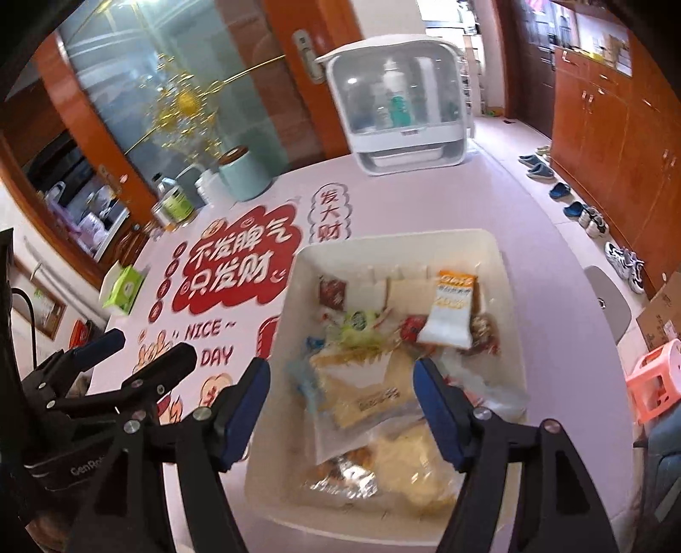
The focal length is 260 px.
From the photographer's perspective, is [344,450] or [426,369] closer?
[426,369]

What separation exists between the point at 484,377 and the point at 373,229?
0.30 meters

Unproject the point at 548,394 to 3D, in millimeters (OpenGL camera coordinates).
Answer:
(242, -119, -215)

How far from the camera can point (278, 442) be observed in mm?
237

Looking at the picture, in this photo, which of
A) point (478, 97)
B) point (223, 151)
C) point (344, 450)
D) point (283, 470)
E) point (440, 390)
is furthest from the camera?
point (478, 97)

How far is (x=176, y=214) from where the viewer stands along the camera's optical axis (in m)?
0.66

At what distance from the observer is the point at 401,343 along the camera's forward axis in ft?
0.87

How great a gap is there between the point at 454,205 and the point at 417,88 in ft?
0.81

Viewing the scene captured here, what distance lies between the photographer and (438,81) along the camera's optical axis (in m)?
0.33

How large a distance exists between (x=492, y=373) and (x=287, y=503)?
0.870 feet

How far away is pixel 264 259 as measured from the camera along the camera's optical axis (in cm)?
48.0

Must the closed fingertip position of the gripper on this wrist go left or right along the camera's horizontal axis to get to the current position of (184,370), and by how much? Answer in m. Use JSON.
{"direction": "left", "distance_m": 0.093}

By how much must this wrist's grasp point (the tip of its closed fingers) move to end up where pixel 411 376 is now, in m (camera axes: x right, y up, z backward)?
(0.067, -0.045, -0.109)

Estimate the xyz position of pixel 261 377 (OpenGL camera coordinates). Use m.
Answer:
(-0.034, -0.037, -0.105)

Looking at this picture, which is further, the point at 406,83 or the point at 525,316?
the point at 406,83

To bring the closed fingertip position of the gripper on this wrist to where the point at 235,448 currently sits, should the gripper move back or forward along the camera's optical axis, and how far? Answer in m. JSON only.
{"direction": "back", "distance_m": 0.058}

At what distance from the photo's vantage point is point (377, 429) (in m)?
0.22

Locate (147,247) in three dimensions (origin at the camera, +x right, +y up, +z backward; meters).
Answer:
(-0.701, 0.163, -0.739)

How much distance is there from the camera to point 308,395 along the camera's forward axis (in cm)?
26.1

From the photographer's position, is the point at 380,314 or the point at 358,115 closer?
the point at 380,314

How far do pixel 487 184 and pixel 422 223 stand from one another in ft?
0.60

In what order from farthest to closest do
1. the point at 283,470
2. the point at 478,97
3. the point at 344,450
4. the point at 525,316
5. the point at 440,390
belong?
1. the point at 478,97
2. the point at 525,316
3. the point at 283,470
4. the point at 344,450
5. the point at 440,390

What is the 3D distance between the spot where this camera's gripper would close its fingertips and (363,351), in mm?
143

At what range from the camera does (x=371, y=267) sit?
346 mm

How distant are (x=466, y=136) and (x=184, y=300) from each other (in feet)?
2.27

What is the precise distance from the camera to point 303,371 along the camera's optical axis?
0.28m

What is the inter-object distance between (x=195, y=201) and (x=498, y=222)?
0.84 meters
